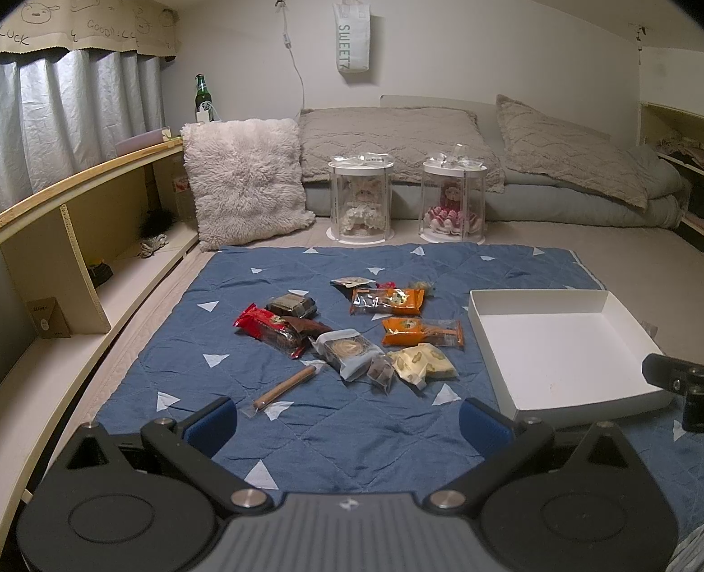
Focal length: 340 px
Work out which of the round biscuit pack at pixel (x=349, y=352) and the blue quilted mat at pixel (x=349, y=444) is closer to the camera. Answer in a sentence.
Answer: Of the two, the round biscuit pack at pixel (x=349, y=352) and the blue quilted mat at pixel (x=349, y=444), the one nearest the camera is the blue quilted mat.
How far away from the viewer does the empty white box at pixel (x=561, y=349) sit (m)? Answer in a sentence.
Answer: The estimated depth of the empty white box at pixel (x=561, y=349) from the camera is 0.484 m.
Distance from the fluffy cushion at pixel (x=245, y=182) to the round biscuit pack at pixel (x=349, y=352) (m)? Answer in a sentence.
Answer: The round biscuit pack at pixel (x=349, y=352) and the fluffy cushion at pixel (x=245, y=182) are 0.595 m apart.
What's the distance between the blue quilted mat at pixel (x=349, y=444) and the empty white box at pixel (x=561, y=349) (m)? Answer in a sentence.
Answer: The real-world distance between the blue quilted mat at pixel (x=349, y=444) and the empty white box at pixel (x=561, y=349) is approximately 0.391 m.
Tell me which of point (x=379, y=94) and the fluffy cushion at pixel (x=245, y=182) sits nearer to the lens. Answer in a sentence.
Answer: Of the fluffy cushion at pixel (x=245, y=182) and point (x=379, y=94), the one nearer the lens is the fluffy cushion at pixel (x=245, y=182).
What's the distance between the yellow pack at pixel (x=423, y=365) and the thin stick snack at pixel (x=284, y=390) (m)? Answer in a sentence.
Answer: In the real scene, the yellow pack at pixel (x=423, y=365) and the thin stick snack at pixel (x=284, y=390) are separated by 0.193 m, point to point.
